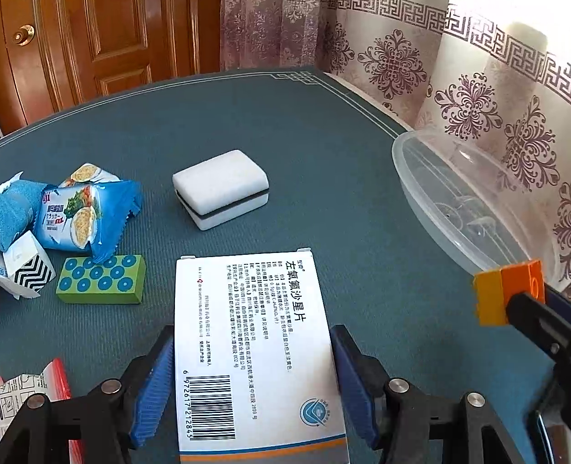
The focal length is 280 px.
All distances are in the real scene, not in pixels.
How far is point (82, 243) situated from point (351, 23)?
540mm

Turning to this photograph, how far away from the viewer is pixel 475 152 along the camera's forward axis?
30.0cm

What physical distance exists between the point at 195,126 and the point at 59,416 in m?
0.308

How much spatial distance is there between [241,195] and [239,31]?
524 mm

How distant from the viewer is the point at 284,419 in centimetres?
8.6

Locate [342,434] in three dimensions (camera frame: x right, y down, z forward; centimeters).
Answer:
(2.4, 7.6, 8.5)

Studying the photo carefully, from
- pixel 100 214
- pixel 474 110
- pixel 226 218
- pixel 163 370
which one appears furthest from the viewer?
pixel 474 110

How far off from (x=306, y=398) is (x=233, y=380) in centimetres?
2.8

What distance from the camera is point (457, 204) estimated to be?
0.858 ft

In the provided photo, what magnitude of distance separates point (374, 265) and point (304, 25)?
50.8 cm

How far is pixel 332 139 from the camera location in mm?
309

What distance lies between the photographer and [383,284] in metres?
0.186

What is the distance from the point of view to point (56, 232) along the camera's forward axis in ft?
0.499

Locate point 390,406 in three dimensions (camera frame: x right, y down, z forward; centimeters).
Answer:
(3.3, 5.1, 6.8)

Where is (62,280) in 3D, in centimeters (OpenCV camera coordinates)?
(-14.4, 2.8, 13.8)

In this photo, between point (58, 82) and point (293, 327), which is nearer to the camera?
point (293, 327)

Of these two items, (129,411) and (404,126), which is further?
(404,126)

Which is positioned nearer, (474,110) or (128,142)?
(128,142)

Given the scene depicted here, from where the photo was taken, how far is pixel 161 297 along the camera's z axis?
15.8 centimetres

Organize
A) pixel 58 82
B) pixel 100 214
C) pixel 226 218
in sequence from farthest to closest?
1. pixel 58 82
2. pixel 226 218
3. pixel 100 214

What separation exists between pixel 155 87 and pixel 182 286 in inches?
16.46

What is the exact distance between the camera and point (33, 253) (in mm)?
130

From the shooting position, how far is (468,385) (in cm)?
13.9
